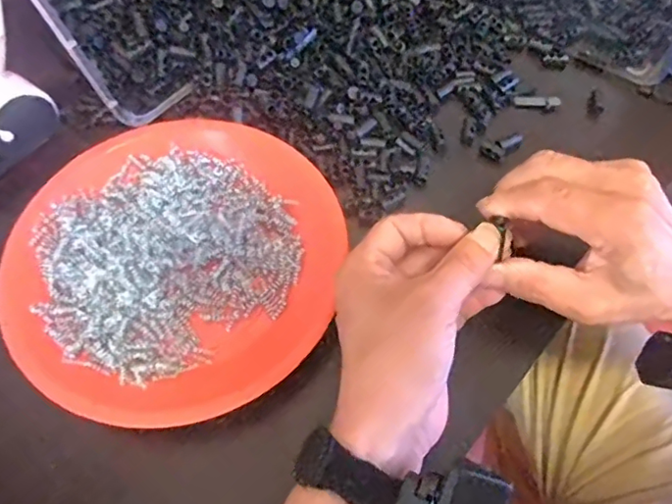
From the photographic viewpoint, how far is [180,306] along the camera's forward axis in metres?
0.347

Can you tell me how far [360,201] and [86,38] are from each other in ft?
0.691

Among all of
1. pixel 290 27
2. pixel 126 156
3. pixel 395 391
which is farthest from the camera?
pixel 290 27

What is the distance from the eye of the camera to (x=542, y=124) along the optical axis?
412 mm

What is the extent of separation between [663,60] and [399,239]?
0.291 metres

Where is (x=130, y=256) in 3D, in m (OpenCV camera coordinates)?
(-0.122, 0.003, 0.349)

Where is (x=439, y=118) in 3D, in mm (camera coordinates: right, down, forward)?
(77, -99, 407)

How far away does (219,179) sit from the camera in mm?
379

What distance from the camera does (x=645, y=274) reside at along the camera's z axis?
10.60 inches

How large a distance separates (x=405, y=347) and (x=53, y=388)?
192 mm

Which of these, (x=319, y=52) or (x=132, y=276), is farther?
(x=319, y=52)

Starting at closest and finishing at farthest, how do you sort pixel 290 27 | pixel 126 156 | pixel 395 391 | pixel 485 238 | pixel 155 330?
1. pixel 395 391
2. pixel 485 238
3. pixel 155 330
4. pixel 126 156
5. pixel 290 27

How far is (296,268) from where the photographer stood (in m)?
0.356

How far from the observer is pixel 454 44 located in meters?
0.433

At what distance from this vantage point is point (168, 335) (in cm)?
33.9

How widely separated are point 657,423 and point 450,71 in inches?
14.04

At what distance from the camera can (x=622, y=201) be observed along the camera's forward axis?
262 mm

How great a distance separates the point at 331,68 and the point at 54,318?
248 millimetres

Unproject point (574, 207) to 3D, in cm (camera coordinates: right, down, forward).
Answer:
(11.9, -2.2, 26.8)

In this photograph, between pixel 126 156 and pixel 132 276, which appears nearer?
pixel 132 276

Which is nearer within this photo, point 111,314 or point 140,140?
point 111,314

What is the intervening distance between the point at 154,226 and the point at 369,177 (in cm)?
14.2

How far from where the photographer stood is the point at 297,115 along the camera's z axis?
40.5cm
